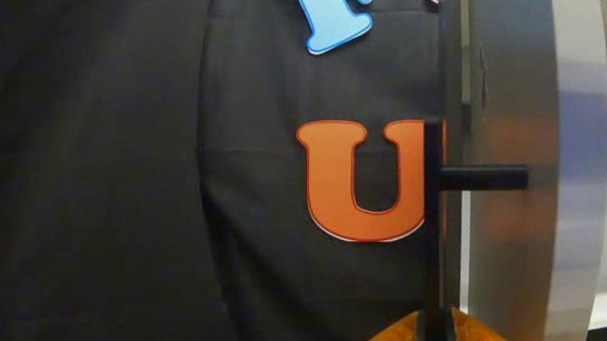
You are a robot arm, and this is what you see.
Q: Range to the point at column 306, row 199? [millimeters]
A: 826 mm
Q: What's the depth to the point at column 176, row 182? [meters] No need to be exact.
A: 0.79 m
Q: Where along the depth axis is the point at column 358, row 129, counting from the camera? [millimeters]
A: 791 mm
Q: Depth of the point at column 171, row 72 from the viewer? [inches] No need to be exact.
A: 30 in
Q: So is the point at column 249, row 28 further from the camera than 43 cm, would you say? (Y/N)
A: Y
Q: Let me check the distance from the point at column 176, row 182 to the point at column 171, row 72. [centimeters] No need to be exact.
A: 27 cm
